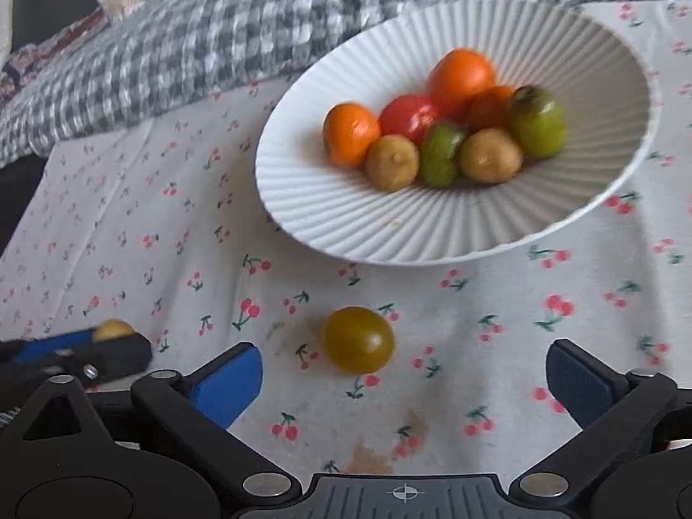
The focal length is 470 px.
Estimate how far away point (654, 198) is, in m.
0.209
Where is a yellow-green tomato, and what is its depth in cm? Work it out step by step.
Location: (359, 340)
Edge pixels: (321, 340), (395, 340)
Span in the image = 395 - 321 = 74 px
Actual span: about 3.2 cm
Depth = focal length * actual span / span in the image = 470 * 3.2 / 74 = 20.3 cm
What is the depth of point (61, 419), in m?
0.069
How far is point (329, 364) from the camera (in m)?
0.209
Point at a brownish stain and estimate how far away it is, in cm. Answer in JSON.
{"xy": [371, 457], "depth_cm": 17.5}
